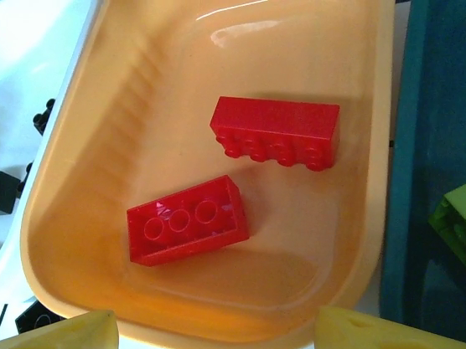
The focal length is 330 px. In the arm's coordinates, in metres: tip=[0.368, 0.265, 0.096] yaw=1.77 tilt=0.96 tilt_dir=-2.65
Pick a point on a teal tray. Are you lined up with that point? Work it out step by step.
Teal tray: pixel (427, 289)
Going straight down, the gripper lands at: (238, 331)
Gap right in the image ~ 0.068 m
Gap up in the image ~ 0.018 m
Image right, in the arm's axes = (cos(yaw), sin(yaw)) = (cos(1.77), sin(1.77)) = (-0.198, 0.980)
Image up, in the arm's axes = (-sin(yaw), cos(yaw)) = (-0.980, -0.198)
Move = gap right * image right + gap up * image up = 0.068 * (-0.198, 0.980) + 0.018 * (-0.980, -0.198) = (-0.031, 0.063) m
New position = tip + move = (0.368, 0.265) + (-0.031, 0.063) = (0.337, 0.328) m
Distance to move = sqrt((-0.031)**2 + 0.063**2) = 0.070 m
Lined up (within 0.02 m)? 0.070 >= 0.02, so no
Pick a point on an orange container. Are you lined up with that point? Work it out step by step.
Orange container: pixel (133, 141)
Going straight down, the gripper lands at: (238, 331)
Gap right in the image ~ -0.083 m
Gap up in the image ~ 0.130 m
Image right, in the arm's axes = (cos(yaw), sin(yaw)) = (cos(1.77), sin(1.77)) = (-0.198, 0.980)
Image up, in the arm's axes = (-sin(yaw), cos(yaw)) = (-0.980, -0.198)
Move = gap right * image right + gap up * image up = -0.083 * (-0.198, 0.980) + 0.130 * (-0.980, -0.198) = (-0.111, -0.107) m
New position = tip + move = (0.368, 0.265) + (-0.111, -0.107) = (0.257, 0.158) m
Distance to move = sqrt((-0.111)**2 + (-0.107)**2) = 0.154 m
Lined up (within 0.02 m)? 0.154 >= 0.02, so no
